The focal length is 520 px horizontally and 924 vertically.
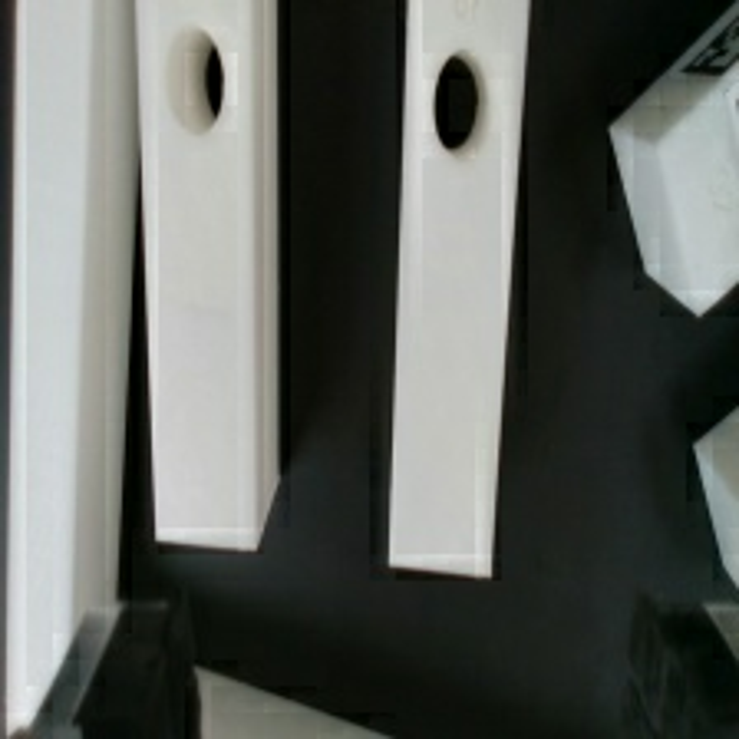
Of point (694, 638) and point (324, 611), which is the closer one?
point (694, 638)

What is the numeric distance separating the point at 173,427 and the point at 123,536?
5.6 centimetres

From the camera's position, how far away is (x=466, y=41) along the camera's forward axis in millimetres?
132

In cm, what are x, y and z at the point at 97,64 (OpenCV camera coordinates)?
(-7.5, -4.5, 14.1)

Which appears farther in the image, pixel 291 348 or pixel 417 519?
pixel 291 348

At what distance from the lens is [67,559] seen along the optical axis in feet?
0.52

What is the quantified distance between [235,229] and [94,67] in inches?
1.75

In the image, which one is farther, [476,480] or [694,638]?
[476,480]

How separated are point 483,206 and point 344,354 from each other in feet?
0.19

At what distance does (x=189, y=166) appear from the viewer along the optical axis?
0.14 metres

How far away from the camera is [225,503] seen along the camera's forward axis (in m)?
0.15

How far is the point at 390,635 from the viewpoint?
191mm

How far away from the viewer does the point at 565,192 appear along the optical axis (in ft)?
0.55

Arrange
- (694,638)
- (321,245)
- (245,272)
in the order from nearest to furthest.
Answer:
1. (694,638)
2. (245,272)
3. (321,245)

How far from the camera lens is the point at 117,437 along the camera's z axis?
178 millimetres

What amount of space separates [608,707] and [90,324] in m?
0.19

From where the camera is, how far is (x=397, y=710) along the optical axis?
19.5 centimetres

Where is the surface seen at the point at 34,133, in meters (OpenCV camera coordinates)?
(-0.091, -0.035, 0.139)

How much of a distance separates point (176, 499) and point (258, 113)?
0.07 meters

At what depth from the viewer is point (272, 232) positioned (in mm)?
161

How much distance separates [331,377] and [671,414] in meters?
0.11

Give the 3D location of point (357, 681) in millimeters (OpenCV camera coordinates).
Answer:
(-6, 67, 194)

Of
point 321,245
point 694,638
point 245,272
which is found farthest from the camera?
point 321,245
